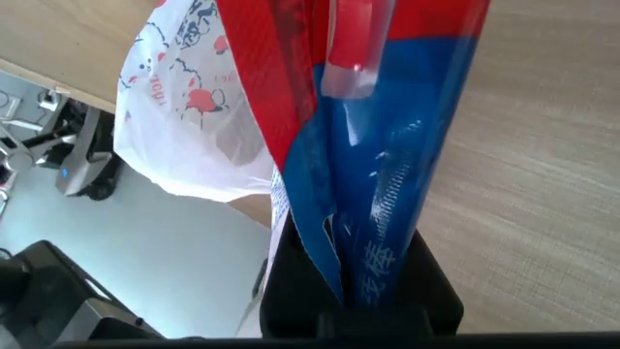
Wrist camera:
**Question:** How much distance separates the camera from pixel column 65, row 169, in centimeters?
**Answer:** Approximately 155.9 centimeters.

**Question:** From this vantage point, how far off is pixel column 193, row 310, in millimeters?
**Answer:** Approximately 1411 millimeters.

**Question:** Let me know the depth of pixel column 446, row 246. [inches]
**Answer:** Approximately 13.5 inches.

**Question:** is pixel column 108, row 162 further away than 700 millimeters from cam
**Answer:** Yes.

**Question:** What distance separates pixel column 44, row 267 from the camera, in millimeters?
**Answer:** Approximately 498 millimeters.

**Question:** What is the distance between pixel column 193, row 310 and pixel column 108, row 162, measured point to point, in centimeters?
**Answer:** Approximately 88.2 centimeters.

